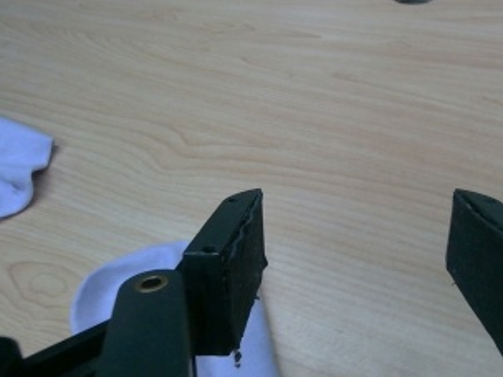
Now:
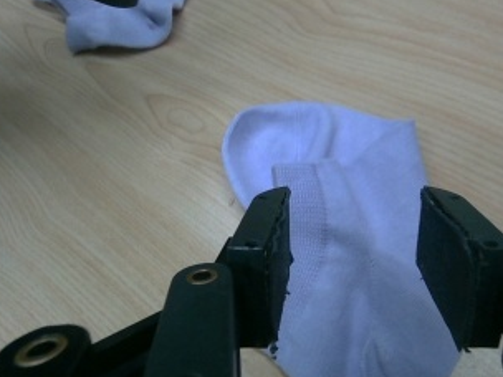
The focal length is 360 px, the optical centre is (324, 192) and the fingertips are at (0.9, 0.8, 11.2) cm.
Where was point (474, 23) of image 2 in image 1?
[307, 132]
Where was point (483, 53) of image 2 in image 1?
[315, 159]
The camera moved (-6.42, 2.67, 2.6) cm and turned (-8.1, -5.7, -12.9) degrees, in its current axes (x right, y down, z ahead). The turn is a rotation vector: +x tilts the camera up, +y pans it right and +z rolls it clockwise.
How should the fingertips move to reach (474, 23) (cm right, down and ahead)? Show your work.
In image 1: (307, 132)
Lens distortion: small
Without the rotation = (307, 132) rotated by (8.1, 5.7, 12.9) degrees = (363, 80)
Shift in x = 363 − 474 = -111 px
Pixels from centre = 363 − 324 = 39 px
Depth = (focal length × move right − pixels from centre × move ahead) ÷ shift = (360 × (-6.42) − 39 × 2.6) ÷ (-111) = (-2311.2 − 101.4) ÷ (-111) = -2412.6 ÷ (-111) = 21.7 cm
Right of the camera = (x − centre x) × depth ÷ focal length = (474 − 324) × 21.7 ÷ 360 = 9.0 cm
Down from the camera = (y − centre y) × depth ÷ focal length = (23 − 192) × 21.7 ÷ 360 = -10.2 cm
Offset = (right, down, depth) − fingertips = (9.0, -10.2, 21.7) − (0.9, 0.8, 11.2) = (8.1, -11.0, 10.5) cm
Between the fingers? no
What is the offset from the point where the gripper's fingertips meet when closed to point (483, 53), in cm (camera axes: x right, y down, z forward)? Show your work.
In image 1: (315, 159)
Lens distortion: small
Without the rotation = (315, 159) rotated by (8.1, 5.7, 12.9) degrees = (364, 110)
Shift in x = 364 − 483 = -119 px
Pixels from centre = 364 − 324 = 40 px
Depth = (focal length × move right − pixels from centre × move ahead) ÷ shift = (360 × (-6.42) − 40 × 2.6) ÷ (-119) = (-2311.2 − 104) ÷ (-119) = -2415.2 ÷ (-119) = 20.3 cm
Right of the camera = (x − centre x) × depth ÷ focal length = (483 − 324) × 20.3 ÷ 360 = 9.0 cm
Down from the camera = (y − centre y) × depth ÷ focal length = (53 − 192) × 20.3 ÷ 360 = -7.8 cm
Offset = (right, down, depth) − fingertips = (9.0, -7.8, 20.3) − (0.9, 0.8, 11.2) = (8.1, -8.6, 9.1) cm
Between the fingers? no
